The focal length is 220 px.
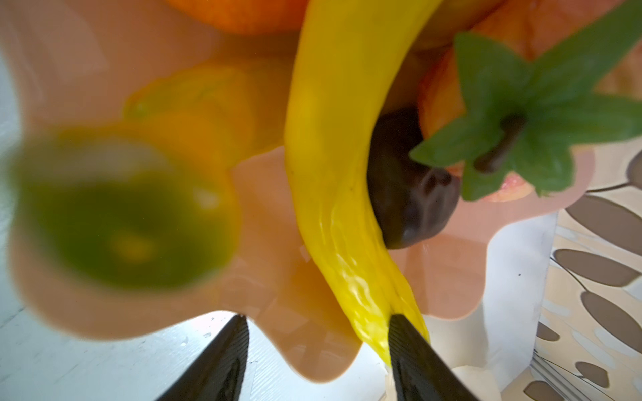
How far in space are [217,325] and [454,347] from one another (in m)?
0.377

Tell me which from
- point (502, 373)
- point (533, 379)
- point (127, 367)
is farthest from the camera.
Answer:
point (533, 379)

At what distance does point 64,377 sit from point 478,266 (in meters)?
0.257

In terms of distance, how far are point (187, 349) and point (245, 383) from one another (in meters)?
0.067

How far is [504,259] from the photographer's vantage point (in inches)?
11.71

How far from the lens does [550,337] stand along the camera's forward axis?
1.858ft

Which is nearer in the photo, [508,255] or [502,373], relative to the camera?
[508,255]

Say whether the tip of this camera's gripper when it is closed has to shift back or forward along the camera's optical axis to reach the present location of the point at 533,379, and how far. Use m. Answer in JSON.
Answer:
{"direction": "forward", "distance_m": 0.585}

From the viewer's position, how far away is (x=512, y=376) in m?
0.631

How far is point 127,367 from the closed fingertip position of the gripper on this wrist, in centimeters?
13.7

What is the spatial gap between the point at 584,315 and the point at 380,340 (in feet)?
1.977

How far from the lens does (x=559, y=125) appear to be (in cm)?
6.0

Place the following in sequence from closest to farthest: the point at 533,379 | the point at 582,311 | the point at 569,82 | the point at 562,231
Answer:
the point at 569,82 → the point at 562,231 → the point at 582,311 → the point at 533,379

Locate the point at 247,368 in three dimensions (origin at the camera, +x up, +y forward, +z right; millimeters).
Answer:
(-131, 184, -60)

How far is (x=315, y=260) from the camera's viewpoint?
87mm

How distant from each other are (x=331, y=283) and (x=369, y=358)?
22.5 cm

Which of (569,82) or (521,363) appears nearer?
(569,82)

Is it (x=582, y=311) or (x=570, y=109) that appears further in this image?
(x=582, y=311)

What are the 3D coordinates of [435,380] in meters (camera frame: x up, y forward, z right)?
(-0.046, 0.061, 0.032)

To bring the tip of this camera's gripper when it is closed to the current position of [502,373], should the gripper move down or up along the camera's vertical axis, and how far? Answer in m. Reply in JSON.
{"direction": "down", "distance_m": 0.367}

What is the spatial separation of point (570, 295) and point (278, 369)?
56.5 centimetres

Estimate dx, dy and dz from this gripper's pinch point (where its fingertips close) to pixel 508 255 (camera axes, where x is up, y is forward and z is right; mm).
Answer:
(-20, 203, 251)

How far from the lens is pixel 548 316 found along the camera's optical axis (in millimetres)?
523

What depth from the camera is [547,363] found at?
659 millimetres

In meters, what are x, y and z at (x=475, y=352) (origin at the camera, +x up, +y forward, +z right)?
(-0.265, 0.411, 0.286)

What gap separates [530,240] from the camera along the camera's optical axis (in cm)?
30.6

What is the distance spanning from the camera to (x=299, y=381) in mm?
222
